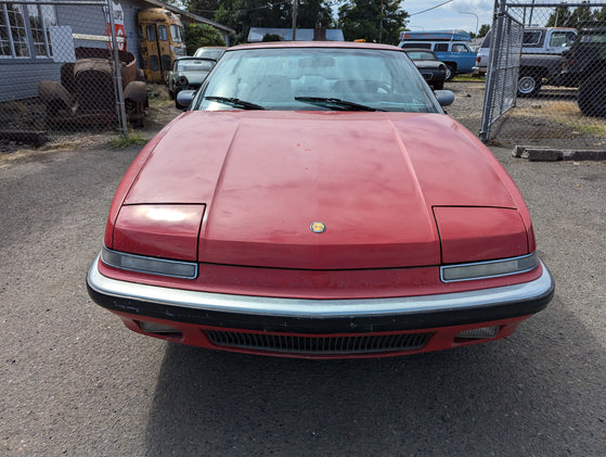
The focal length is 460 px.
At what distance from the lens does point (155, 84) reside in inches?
724

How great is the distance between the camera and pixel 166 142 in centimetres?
238

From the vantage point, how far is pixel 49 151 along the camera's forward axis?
735 cm

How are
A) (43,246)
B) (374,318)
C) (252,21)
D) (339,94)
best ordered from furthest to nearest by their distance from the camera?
(252,21), (43,246), (339,94), (374,318)

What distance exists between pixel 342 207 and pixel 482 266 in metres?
0.58

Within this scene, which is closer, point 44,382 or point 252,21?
point 44,382

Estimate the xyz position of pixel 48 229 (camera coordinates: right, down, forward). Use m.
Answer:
(-2.26, 0.01, 4.08)

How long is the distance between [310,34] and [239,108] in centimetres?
4252

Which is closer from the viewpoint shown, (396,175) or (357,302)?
(357,302)

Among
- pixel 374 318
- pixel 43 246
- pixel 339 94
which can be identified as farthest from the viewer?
pixel 43 246

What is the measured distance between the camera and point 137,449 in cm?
179

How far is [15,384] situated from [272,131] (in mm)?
1725

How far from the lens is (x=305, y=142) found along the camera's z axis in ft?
7.48

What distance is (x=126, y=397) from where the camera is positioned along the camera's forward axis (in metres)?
2.07

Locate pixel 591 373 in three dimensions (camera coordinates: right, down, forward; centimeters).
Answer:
(139, 70, 224)

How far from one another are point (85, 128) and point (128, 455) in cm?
824

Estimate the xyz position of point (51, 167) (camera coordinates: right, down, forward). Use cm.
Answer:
(-345, -83, 629)

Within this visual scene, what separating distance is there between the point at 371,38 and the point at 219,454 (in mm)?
55876

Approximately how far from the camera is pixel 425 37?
80.9 feet

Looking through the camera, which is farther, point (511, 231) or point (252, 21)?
point (252, 21)

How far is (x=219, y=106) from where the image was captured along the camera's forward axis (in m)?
2.85

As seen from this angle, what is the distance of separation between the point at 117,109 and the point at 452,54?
20.8 meters

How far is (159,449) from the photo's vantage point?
1.79 m
